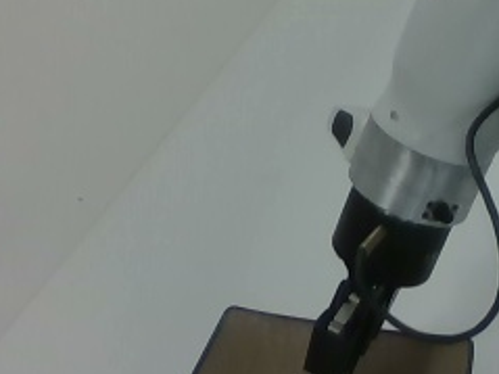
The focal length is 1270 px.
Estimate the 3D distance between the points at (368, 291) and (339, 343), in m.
0.04
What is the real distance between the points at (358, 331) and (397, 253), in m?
0.07
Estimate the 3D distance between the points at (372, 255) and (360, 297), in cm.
3.3
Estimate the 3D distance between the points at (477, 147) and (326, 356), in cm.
17.6
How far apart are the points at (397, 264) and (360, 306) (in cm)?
4.0
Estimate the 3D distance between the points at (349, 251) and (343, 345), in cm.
6.3
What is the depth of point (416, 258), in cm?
84.9
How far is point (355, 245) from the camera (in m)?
0.85
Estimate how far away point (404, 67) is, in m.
0.80
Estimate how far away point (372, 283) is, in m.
0.85
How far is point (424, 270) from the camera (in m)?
0.86
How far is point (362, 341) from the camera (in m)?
0.89
